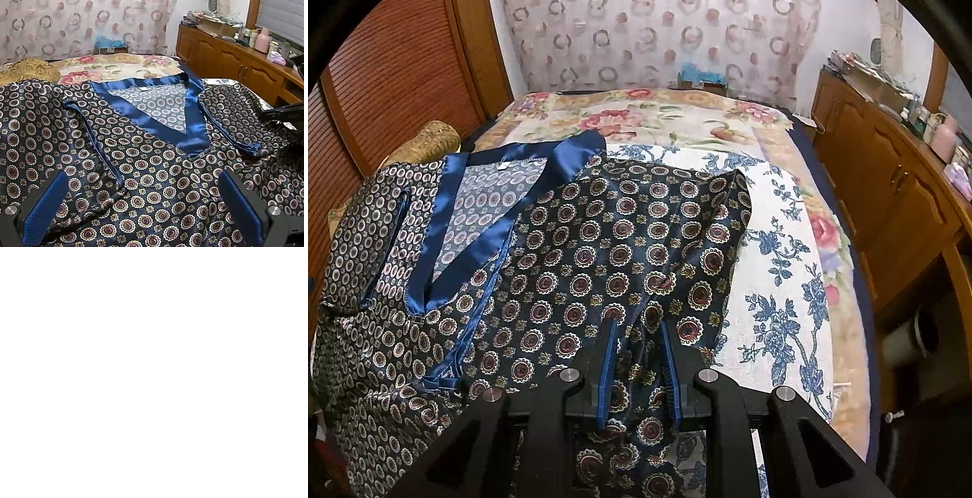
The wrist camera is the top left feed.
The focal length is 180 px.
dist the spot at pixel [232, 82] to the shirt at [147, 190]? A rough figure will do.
About 44 cm

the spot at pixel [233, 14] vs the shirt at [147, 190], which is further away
The spot at pixel [233, 14]

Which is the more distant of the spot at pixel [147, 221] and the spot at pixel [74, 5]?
The spot at pixel [74, 5]

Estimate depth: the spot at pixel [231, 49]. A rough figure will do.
About 144 cm

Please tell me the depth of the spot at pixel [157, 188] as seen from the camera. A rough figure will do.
About 20 cm

